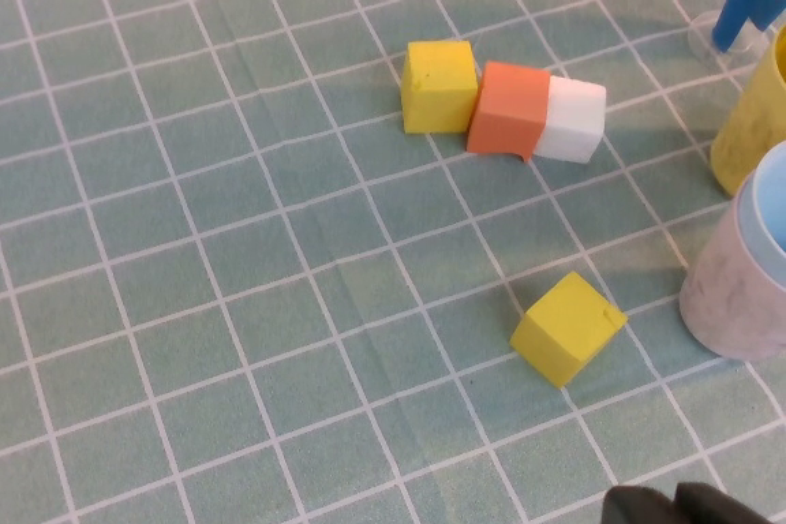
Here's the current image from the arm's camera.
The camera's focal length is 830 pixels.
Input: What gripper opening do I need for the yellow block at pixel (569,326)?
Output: 4.7 cm
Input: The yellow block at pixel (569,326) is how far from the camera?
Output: 38.7 cm
